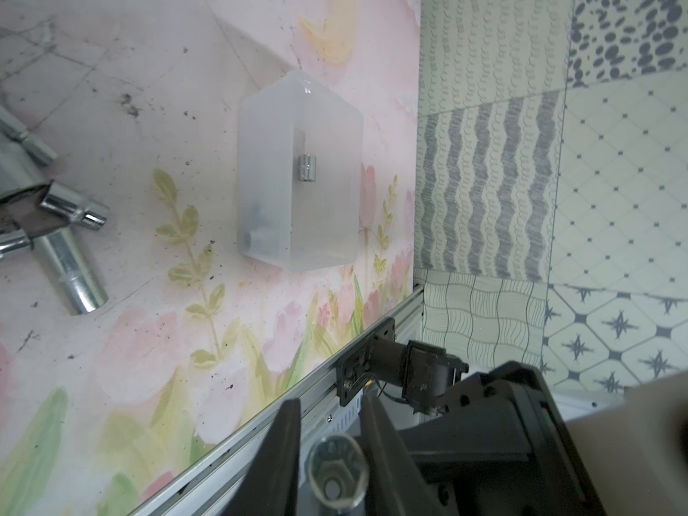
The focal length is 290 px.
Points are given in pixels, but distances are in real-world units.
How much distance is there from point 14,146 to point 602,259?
0.785 meters

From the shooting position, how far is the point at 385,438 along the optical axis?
0.076m

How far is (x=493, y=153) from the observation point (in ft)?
2.109

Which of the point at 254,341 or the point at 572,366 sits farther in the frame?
the point at 572,366

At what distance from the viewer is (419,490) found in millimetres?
62

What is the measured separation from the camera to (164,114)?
0.652 feet

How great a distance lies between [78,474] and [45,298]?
0.109 m

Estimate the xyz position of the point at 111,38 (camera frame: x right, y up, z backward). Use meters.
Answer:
(-0.145, 0.128, -0.169)

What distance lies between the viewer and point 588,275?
1.939ft

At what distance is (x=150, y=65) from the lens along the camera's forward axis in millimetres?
188

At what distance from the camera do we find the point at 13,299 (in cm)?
14.5

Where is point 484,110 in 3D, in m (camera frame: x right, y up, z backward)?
(0.303, 0.301, -0.638)

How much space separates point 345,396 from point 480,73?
0.667 meters

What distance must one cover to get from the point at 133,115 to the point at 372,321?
0.438 metres

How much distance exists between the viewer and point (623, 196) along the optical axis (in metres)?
0.545

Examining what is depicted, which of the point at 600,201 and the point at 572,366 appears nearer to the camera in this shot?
the point at 600,201

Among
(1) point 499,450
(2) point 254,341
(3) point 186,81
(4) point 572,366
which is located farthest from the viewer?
(4) point 572,366

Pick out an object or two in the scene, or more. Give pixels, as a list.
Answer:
- storage box (325,134)
